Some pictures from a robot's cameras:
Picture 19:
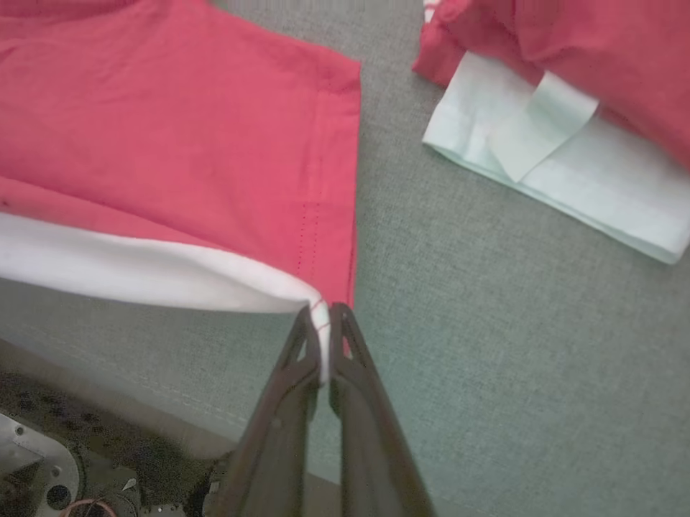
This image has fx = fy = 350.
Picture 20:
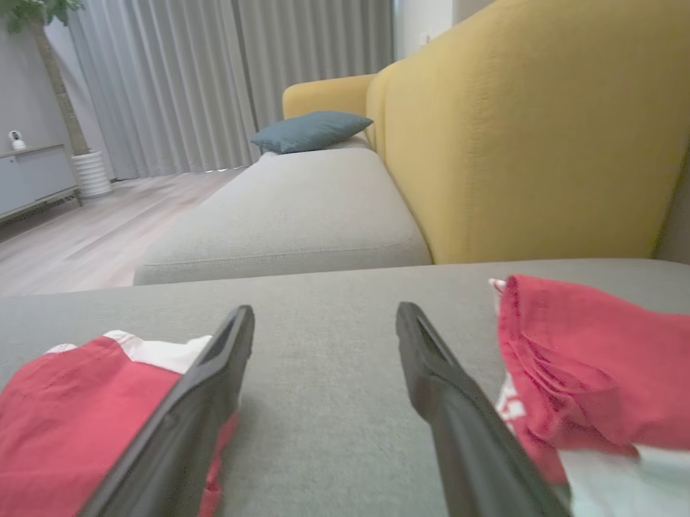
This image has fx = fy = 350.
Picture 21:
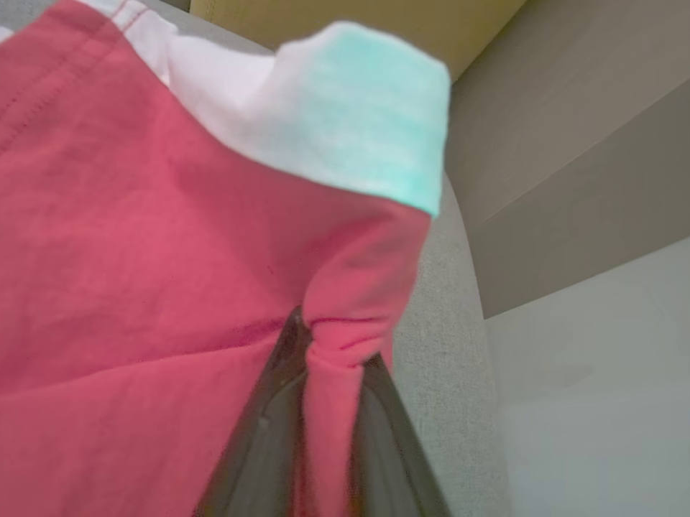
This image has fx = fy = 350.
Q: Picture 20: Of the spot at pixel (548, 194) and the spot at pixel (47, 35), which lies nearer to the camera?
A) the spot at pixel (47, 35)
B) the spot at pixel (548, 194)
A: B)
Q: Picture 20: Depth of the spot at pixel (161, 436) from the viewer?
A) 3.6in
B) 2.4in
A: B)
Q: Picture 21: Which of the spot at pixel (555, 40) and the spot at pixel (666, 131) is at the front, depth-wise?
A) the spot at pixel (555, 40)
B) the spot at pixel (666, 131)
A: B)
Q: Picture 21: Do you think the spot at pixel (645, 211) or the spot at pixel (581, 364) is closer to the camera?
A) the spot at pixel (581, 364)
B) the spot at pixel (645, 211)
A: B)
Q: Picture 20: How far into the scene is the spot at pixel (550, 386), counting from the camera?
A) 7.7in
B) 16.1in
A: A)
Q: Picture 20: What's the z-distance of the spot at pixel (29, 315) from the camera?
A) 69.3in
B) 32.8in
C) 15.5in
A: C)
